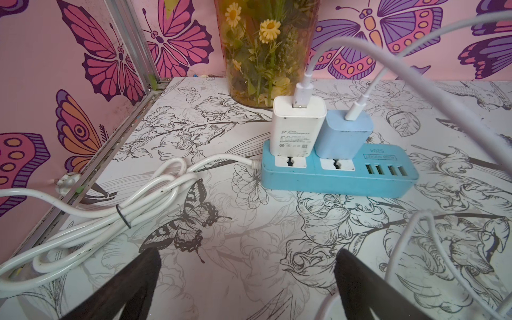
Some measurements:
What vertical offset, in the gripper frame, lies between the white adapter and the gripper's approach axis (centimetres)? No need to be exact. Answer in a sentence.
Seen from the wrist camera, the white adapter sits off the gripper axis vertically, at 3 cm up.
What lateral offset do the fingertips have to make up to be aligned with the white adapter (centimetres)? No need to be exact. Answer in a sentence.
The left/right displacement of the white adapter relative to the tool tip is 4 cm to the right.
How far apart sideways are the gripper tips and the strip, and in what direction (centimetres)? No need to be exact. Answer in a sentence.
In the left-right direction, the strip is displaced from the claw by 9 cm to the right.
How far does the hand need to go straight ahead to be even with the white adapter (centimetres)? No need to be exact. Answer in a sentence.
The remaining forward travel before the fingers are even with the white adapter is 10 cm.
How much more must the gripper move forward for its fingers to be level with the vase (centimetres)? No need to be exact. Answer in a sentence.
In the pointing direction, the distance still to close between the jaws and the vase is 23 cm.
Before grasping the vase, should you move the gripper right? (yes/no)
yes
